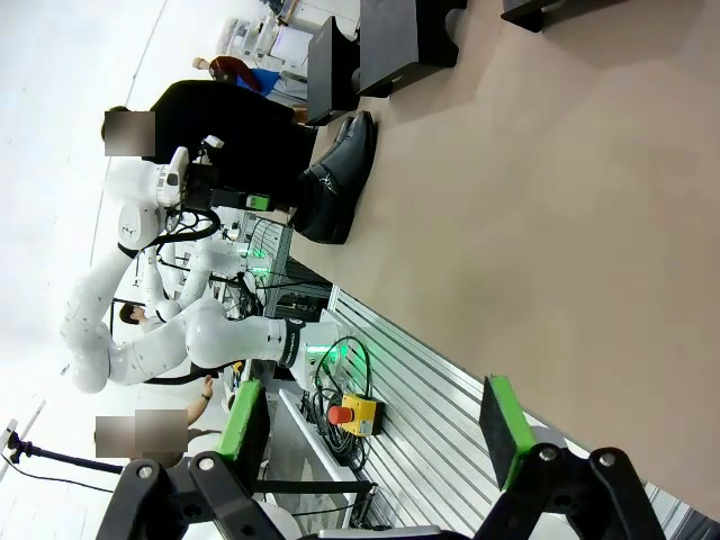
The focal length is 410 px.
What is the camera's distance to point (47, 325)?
440.4 centimetres

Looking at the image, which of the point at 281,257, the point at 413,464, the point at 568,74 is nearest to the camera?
the point at 568,74

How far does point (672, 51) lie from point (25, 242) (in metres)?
6.278

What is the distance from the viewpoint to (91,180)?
14.980 ft

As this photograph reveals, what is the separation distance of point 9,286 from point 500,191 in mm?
6224

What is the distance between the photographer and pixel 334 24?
2.749 feet

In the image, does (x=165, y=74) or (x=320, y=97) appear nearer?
(x=320, y=97)

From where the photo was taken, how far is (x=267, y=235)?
2410 millimetres

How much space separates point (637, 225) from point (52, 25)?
705.7 cm

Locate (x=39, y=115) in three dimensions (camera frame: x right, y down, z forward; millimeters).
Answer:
(-4504, -2290, 4107)

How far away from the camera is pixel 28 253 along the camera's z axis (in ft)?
13.904

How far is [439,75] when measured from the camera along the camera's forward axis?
1.879ft

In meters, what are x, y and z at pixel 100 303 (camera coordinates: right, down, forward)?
(-0.622, 0.059, 0.838)

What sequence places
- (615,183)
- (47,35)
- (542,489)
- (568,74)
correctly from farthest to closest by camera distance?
(47,35) > (568,74) > (615,183) > (542,489)

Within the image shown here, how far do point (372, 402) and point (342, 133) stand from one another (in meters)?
0.559

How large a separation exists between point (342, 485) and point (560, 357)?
51.7 cm

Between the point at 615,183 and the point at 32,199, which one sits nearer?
the point at 615,183

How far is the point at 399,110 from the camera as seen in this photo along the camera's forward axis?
68.1 centimetres

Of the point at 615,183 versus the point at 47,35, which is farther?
the point at 47,35

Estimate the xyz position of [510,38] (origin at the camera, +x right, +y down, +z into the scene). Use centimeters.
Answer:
(18.5, -29.8, 42.3)

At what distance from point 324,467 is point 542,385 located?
70.0cm

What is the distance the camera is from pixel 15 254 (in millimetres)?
4147

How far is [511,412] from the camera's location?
0.361ft
